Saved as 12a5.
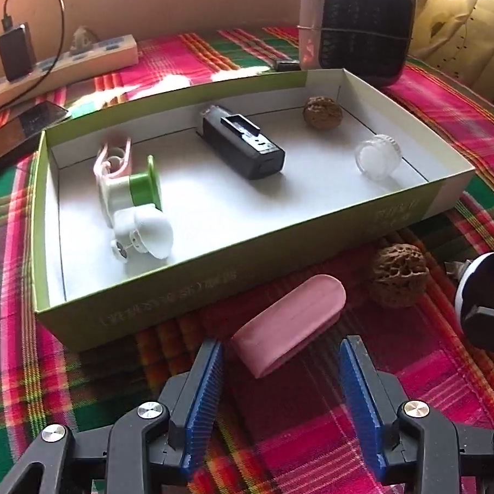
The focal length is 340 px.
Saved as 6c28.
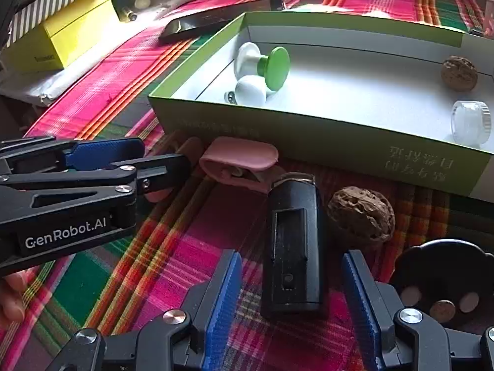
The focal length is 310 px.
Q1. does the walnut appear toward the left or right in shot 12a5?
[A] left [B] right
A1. [B]

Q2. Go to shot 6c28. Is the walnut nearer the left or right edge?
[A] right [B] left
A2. [A]

